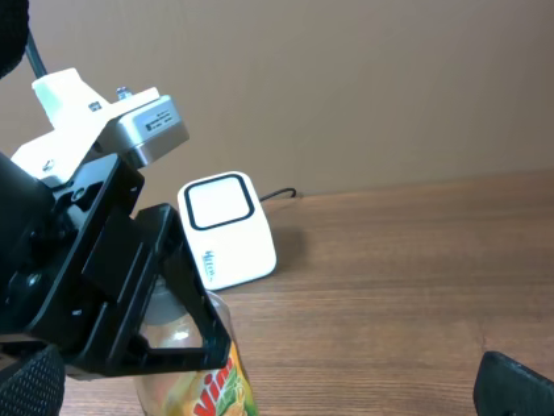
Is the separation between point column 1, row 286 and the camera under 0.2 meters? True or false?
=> True
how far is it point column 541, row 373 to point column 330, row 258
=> About 0.228 meters
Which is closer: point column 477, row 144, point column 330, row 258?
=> Point column 330, row 258
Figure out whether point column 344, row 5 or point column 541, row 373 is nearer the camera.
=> Point column 541, row 373
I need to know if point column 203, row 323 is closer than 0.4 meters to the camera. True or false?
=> True
